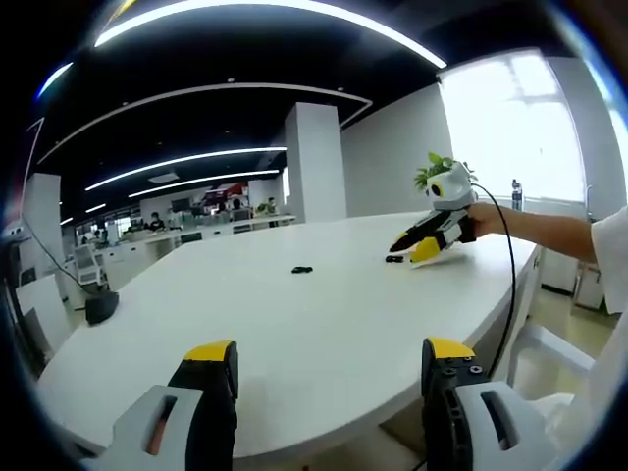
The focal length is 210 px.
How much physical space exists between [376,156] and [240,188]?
3483mm

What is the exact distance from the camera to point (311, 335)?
0.162m

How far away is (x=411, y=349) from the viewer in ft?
0.413

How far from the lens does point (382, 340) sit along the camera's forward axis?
5.66 inches

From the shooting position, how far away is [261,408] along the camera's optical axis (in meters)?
0.086

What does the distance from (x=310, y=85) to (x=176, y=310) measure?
332.5 centimetres

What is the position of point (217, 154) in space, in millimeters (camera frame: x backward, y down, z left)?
(-4050, -2139, 2458)

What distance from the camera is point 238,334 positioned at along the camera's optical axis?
0.166m

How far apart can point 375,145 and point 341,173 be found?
2.784 feet

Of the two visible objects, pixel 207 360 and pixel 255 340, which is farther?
pixel 255 340

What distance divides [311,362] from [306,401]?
0.036m

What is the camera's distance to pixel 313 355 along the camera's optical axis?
13.5 cm

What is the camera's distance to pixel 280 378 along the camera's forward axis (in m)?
0.113

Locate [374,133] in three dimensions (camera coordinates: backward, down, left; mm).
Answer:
(-3216, -1990, -908)

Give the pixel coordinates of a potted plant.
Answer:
(432, 172)

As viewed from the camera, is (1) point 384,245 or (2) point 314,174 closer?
(1) point 384,245

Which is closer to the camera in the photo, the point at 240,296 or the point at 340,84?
the point at 240,296

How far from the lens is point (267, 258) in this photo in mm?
452
